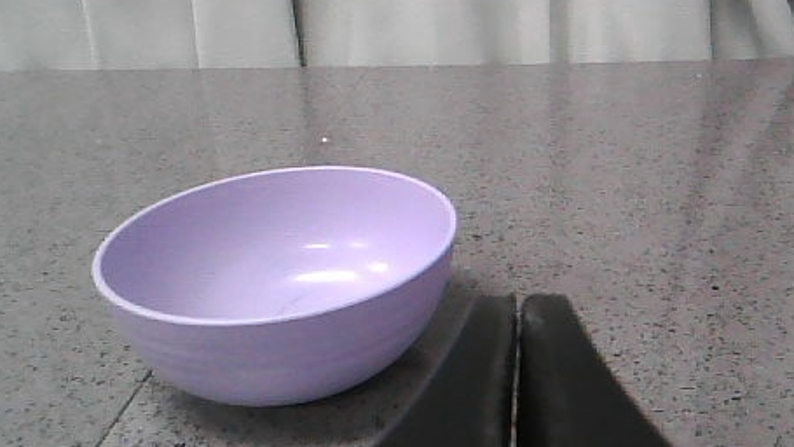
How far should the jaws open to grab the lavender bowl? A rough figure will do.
~11cm
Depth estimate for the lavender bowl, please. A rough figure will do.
~38cm
